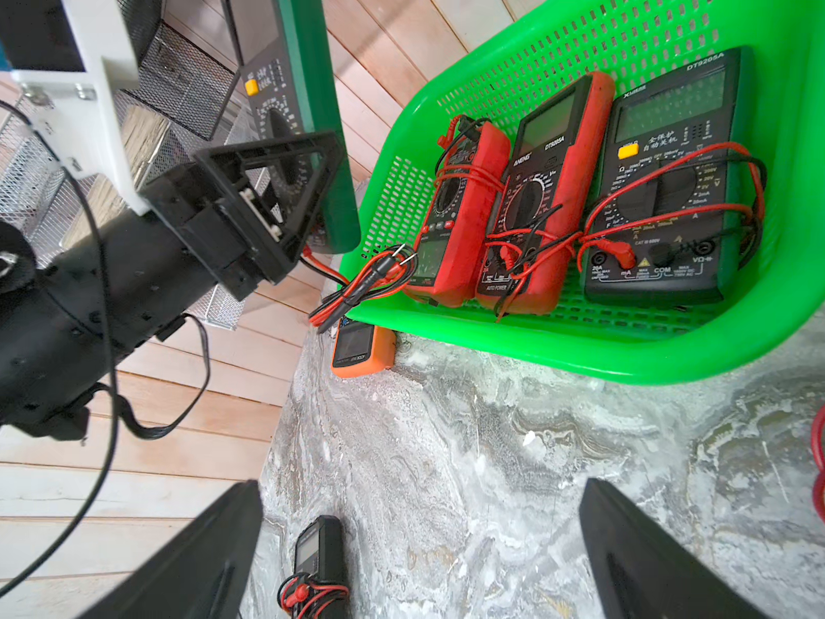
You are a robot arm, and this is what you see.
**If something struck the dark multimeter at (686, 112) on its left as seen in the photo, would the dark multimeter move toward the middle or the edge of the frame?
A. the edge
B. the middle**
A.

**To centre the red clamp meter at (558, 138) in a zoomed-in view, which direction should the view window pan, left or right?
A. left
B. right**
B.

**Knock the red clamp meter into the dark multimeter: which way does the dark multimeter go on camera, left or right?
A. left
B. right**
B.

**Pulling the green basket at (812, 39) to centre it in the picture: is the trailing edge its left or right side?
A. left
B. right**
B.

